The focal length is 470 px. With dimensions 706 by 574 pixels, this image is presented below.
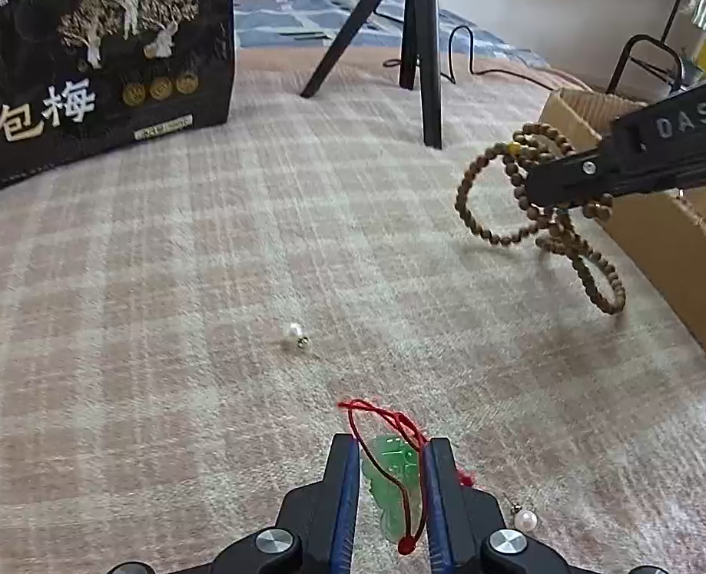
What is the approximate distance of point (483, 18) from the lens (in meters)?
1.62

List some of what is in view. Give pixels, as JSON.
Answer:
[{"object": "green pendant", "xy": [389, 493]}]

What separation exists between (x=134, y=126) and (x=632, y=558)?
38.7cm

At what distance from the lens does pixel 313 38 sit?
61.2cm

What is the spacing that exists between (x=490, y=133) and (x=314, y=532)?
0.40 m

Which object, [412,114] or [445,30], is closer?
[412,114]

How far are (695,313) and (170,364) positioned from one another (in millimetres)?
295

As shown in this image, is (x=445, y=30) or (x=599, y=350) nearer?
(x=599, y=350)

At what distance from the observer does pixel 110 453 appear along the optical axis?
153 millimetres

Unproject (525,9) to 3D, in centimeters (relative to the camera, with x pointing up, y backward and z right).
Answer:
(116.4, -162.0, 68.0)

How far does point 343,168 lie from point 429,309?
0.13 meters

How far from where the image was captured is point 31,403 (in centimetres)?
16.0

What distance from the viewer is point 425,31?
0.34 metres

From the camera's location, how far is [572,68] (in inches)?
73.84

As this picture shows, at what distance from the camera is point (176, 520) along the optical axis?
141 millimetres

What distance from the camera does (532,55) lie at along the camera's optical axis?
0.75 metres

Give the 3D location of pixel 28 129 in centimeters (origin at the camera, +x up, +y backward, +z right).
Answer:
(11.2, -25.6, -22.3)

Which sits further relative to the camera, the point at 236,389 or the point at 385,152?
the point at 385,152
